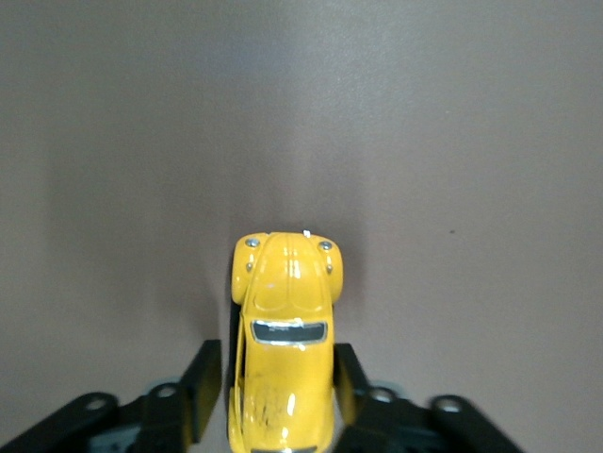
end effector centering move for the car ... Right by 0.1 inches and up by 1.0 inches.
